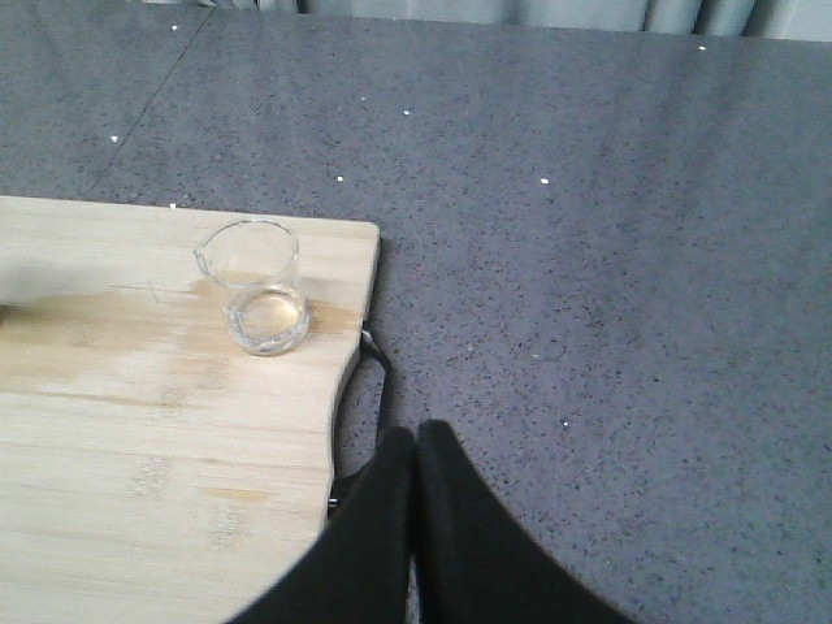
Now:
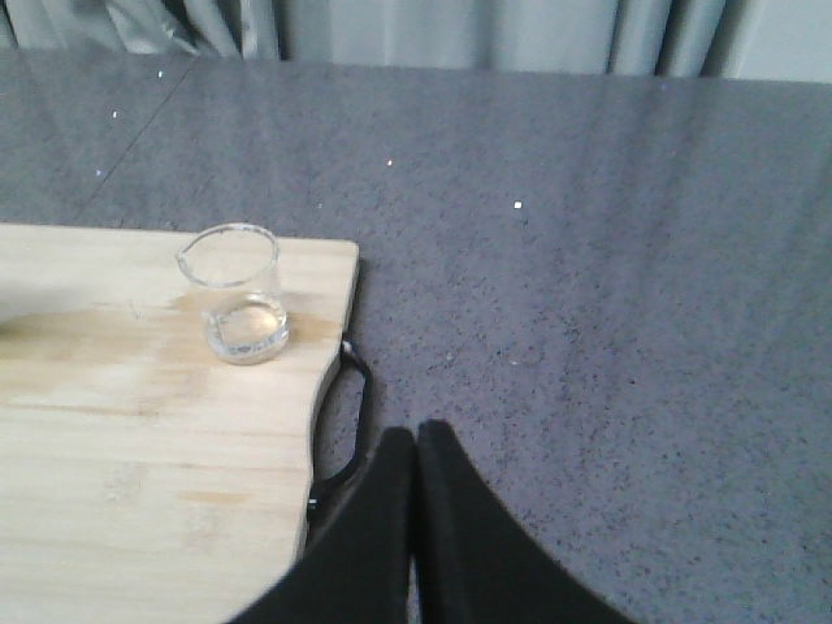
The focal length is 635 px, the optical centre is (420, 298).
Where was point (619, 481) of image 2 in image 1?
[638, 485]
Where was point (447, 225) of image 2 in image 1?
[470, 203]
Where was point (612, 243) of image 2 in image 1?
[641, 226]
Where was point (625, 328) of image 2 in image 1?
[651, 320]
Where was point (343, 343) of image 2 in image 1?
[363, 333]
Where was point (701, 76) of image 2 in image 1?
[743, 35]
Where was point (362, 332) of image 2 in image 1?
[382, 319]
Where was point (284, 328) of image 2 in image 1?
[303, 319]
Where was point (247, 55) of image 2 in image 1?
[264, 6]
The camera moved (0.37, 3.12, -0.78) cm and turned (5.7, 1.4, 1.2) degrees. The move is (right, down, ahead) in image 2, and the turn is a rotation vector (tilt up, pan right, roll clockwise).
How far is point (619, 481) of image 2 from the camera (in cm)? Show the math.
In image 1: (638, 485)
Lens distortion: small
Corrected for the turn = (638, 485) rotated by (-5.7, -1.4, -1.2) degrees = (633, 549)
Disparity in y = 549 - 481 = 68 px
Pixels from centre = 549 - 298 = 251 px
Depth = (focal length * move down - pixels from centre * move ahead) / disparity = (635 * 3.12 - 251 * (-0.78)) / 68 = (1981.2 - (-195.78)) / 68 = 2176.98 / 68 = 32.0 cm
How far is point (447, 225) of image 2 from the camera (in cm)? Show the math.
In image 1: (470, 203)
Lens distortion: small
Corrected for the turn = (470, 203) rotated by (-5.7, -1.4, -1.2) degrees = (453, 266)
Disparity in y = 266 - 225 = 41 px
Pixels from centre = 266 - 298 = -32 px
Depth = (focal length * move down - pixels from centre * move ahead) / disparity = (635 * 3.12 - (-32) * (-0.78)) / 41 = (1981.2 - 24.96) / 41 = 1956.24 / 41 = 47.7 cm
